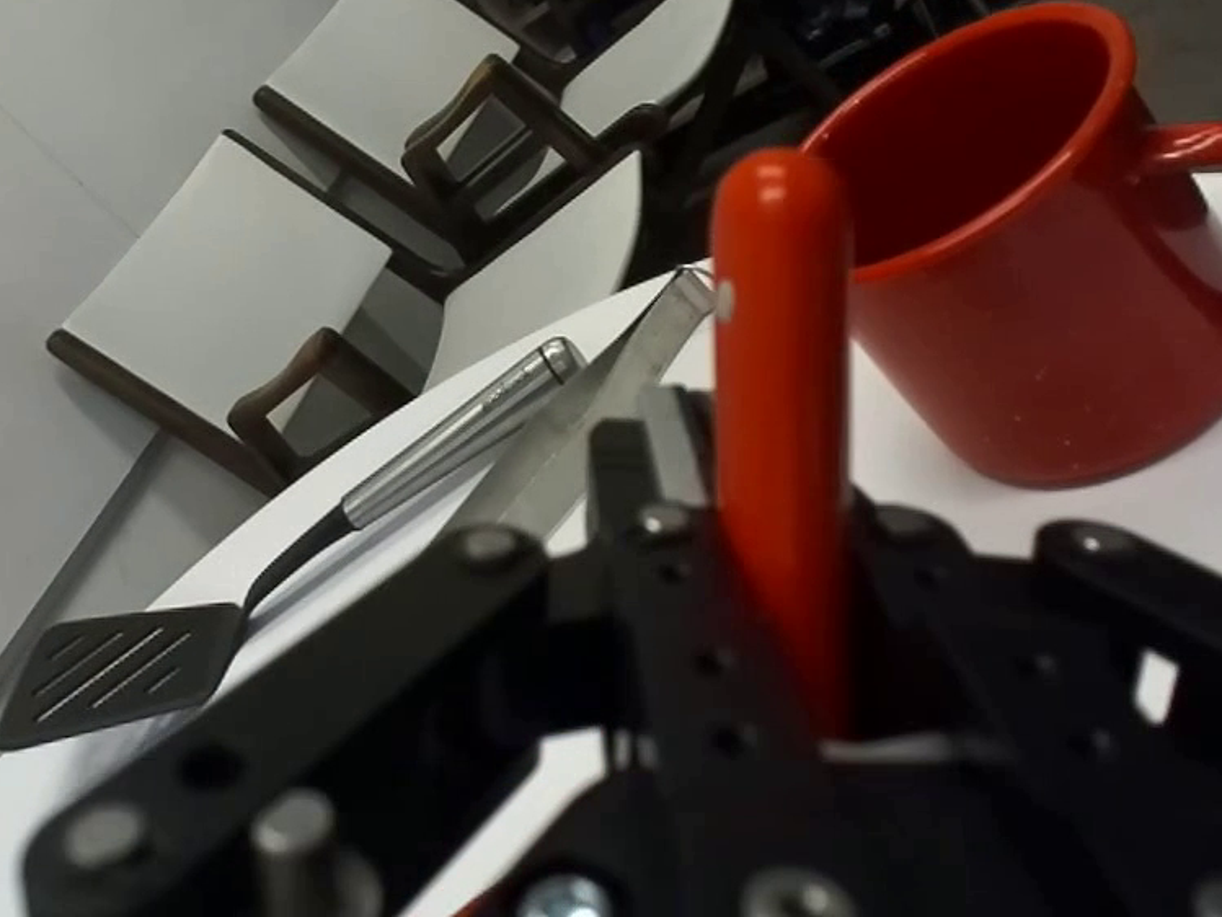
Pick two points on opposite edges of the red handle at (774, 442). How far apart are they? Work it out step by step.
Physical size ≈ 1.3 cm
Edges: (715, 442), (845, 442)
Apparent size = 845 − 715 = 130 px
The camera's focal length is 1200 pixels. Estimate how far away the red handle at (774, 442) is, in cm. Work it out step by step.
Distance = focal length × physical size ÷ apparent size = 1200 × 1.3 ÷ 130 = 12.0 cm
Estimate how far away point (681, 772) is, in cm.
8.6
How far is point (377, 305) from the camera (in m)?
2.055
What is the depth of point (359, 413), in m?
1.336
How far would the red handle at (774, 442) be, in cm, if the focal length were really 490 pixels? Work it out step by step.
Distance = focal length × physical size ÷ apparent size = 490 × 1.3 ÷ 130 = 4.9 cm
